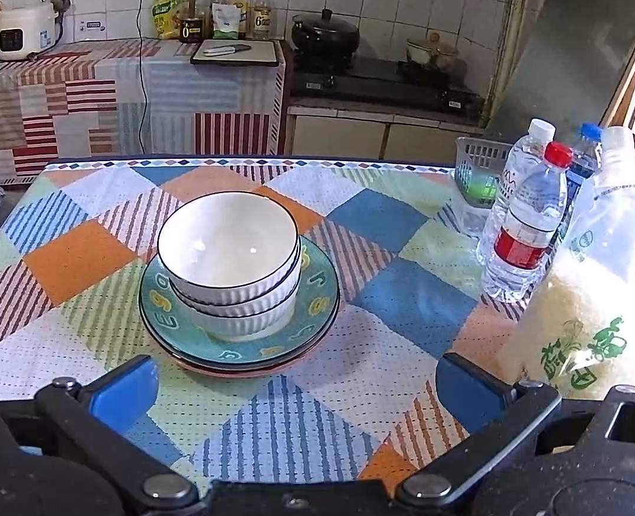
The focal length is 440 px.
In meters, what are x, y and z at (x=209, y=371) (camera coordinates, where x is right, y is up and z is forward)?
(-0.091, -0.097, 0.362)

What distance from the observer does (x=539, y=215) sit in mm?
450

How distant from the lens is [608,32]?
0.778m

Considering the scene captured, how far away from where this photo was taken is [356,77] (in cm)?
145.5

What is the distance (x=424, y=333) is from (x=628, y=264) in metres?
0.234

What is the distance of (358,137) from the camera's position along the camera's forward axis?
59.13 inches

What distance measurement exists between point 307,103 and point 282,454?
50.22 inches

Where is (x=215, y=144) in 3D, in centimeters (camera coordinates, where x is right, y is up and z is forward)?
(-34.3, 38.8, 144.6)

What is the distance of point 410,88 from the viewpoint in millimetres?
1480

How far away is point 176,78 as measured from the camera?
4.190 feet

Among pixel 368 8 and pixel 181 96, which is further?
pixel 368 8

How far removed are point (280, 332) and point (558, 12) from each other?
1147mm

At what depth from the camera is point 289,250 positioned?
35.9 cm

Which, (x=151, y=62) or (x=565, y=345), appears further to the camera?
(x=151, y=62)

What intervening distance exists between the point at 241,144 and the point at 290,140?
0.166m

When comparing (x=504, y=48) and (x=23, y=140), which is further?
(x=23, y=140)

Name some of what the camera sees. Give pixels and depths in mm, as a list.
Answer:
- teal patterned plate (320, 308): 431 mm
- small basket (480, 172): 568 mm
- checked tablecloth (77, 258): 506 mm

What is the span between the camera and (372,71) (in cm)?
153.2
